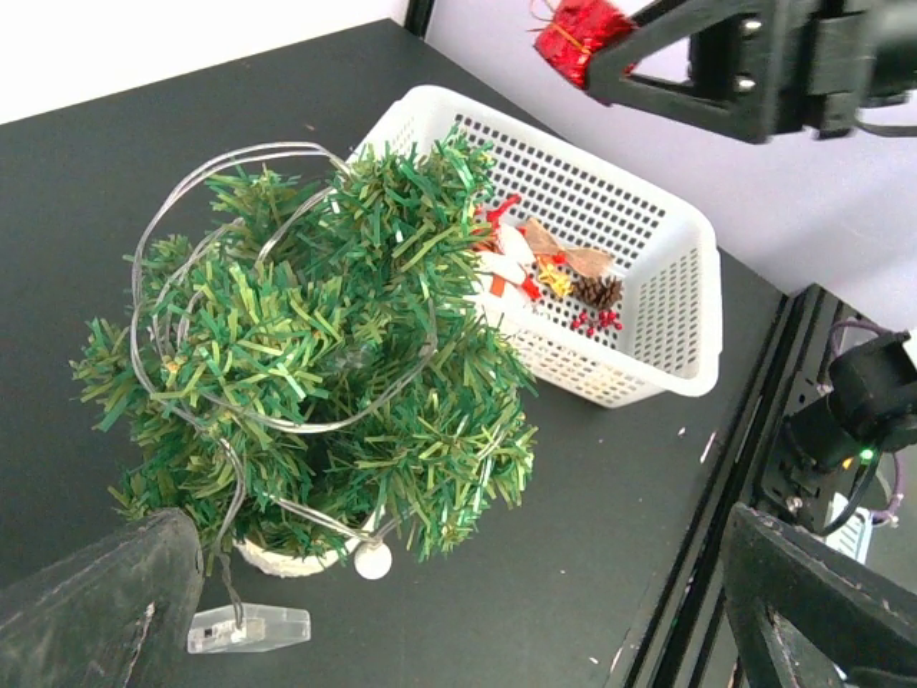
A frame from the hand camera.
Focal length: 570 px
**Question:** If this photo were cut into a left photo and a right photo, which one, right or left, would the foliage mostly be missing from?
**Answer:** right

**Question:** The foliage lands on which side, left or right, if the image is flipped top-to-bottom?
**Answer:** left

